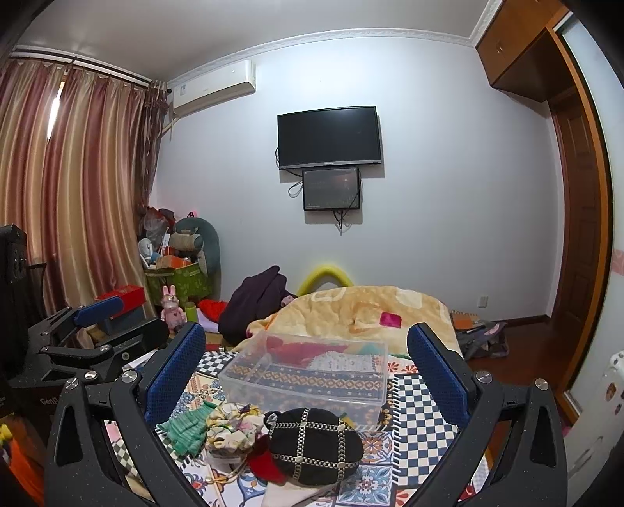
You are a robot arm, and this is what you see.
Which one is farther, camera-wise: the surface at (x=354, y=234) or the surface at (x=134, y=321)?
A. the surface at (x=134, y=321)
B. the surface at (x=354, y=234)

B

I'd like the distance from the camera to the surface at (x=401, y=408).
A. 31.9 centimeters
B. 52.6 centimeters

A

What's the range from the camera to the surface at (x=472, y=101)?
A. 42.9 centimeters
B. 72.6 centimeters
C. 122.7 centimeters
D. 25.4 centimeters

C

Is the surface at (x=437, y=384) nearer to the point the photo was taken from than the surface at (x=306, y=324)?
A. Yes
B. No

A

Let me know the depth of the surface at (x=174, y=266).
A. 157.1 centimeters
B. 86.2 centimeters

A

